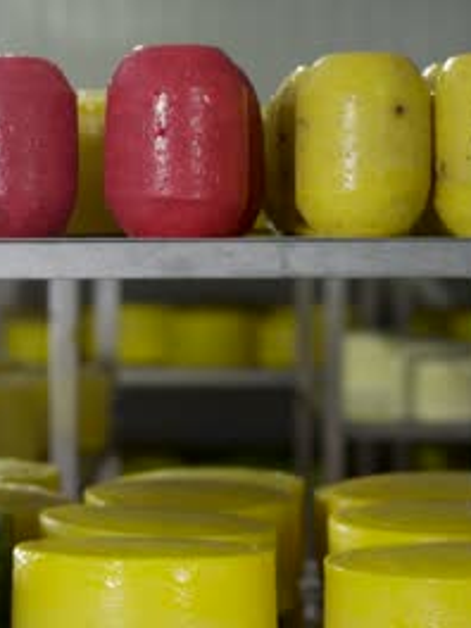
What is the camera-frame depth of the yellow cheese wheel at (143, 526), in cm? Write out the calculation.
Edge pixels: (38, 519), (277, 532)
Real span across the view: about 24.6 cm
Apparent span = sqrt((277 - 38)^2 + (532 - 519)^2) = 239 px
Focal length: about 3100 px
Distance = focal length * real span / apparent span = 3100 * 24.6 / 239 = 319.1 cm
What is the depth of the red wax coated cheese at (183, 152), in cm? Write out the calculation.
Edge pixels: (183, 43), (183, 237)
Real span across the view: about 19.0 cm
Apparent span = 237 - 43 = 194 px
Distance = focal length * real span / apparent span = 3100 * 19.0 / 194 = 303.6 cm
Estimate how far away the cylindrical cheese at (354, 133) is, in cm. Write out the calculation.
Edge pixels: (362, 52), (362, 237)
Real span across the view: about 18.2 cm
Apparent span = 237 - 52 = 185 px
Distance = focal length * real span / apparent span = 3100 * 18.2 / 185 = 305.0 cm
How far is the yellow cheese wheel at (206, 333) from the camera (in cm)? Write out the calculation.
Edge pixels: (170, 337), (252, 337)
Real span across the view: about 21.4 cm
Apparent span = 252 - 170 = 82 px
Distance = focal length * real span / apparent span = 3100 * 21.4 / 82 = 809.0 cm
